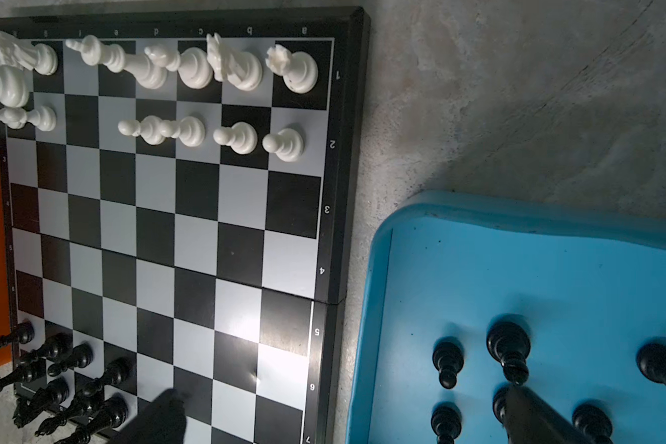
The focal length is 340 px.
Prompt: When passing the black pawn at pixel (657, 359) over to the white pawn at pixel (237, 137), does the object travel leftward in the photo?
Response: yes

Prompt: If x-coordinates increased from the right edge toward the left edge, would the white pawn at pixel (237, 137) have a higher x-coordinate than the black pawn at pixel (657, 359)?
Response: yes

